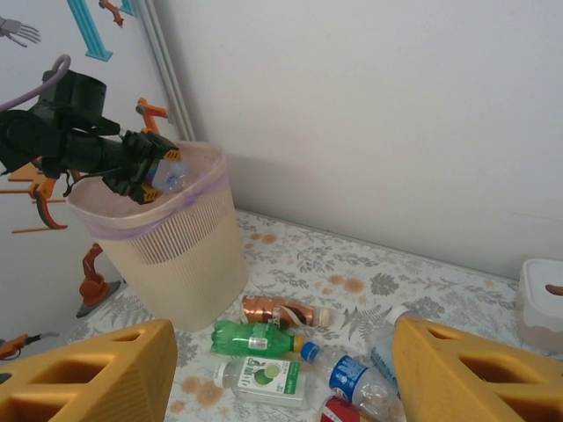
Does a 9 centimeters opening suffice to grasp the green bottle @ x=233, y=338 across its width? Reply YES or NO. YES
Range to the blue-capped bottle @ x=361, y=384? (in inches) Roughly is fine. Roughly 19 inches from the viewpoint.
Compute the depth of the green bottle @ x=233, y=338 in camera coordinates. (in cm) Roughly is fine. About 59 centimeters.
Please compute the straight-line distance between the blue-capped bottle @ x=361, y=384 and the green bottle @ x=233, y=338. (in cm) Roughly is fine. 22 centimeters or so.
